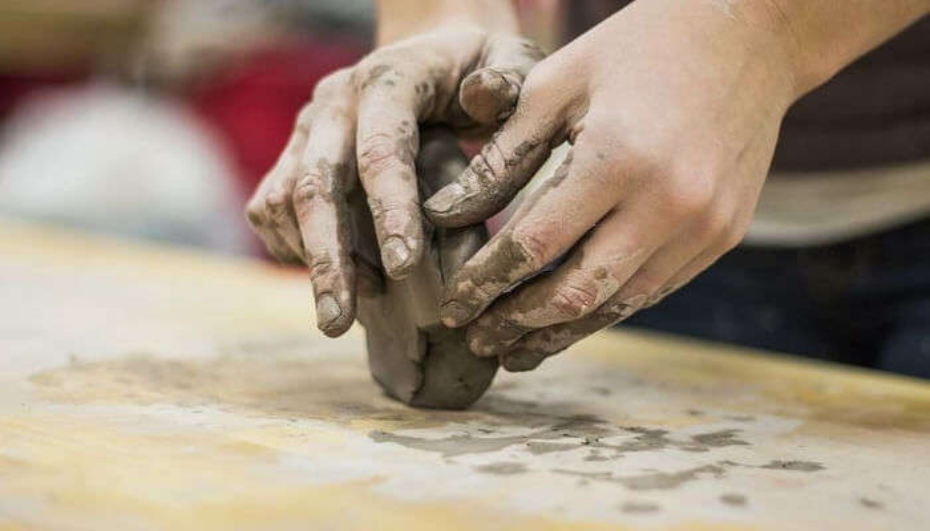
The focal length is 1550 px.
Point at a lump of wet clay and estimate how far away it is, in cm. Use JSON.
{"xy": [415, 302], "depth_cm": 60.7}
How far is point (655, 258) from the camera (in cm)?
58.2
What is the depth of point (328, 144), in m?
0.624
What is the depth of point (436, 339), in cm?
61.8
